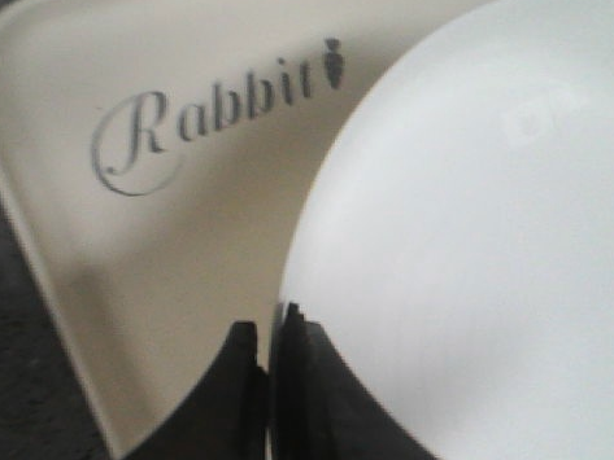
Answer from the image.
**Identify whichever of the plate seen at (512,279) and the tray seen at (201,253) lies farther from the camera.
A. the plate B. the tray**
B

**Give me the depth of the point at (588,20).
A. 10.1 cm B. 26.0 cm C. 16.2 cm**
C

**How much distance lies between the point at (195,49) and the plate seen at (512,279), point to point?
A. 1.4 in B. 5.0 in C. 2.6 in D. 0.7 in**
B

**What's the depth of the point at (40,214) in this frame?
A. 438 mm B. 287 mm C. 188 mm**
C

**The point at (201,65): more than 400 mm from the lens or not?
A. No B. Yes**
A

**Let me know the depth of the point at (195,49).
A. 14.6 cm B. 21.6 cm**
B

